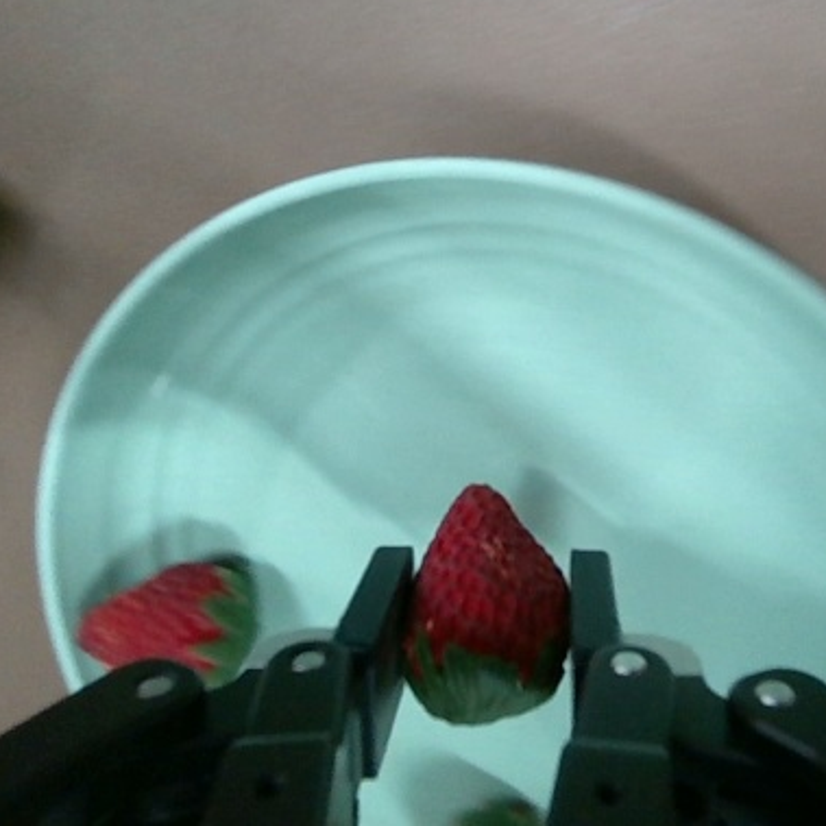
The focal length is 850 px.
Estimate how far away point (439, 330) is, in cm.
17.3
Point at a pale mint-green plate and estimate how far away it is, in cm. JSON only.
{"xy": [393, 334], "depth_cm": 17.5}
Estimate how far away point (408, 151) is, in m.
0.169
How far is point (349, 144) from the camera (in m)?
0.171
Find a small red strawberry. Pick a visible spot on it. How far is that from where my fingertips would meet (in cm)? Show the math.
Where the fingertips would meet: pixel (490, 631), depth ≈ 16.4 cm
Small red strawberry: pixel (190, 617), depth ≈ 18.2 cm
Forward = object depth - fingertip depth = 18.2 - 16.4 = 1.8 cm
Right of the fingertips ≈ -6.6 cm
Down from the fingertips ≈ 0.4 cm
Straight-line distance = √(forward² + right² + down²) = √(1.8² + (-6.6)² + 0.4²) = 6.9 cm
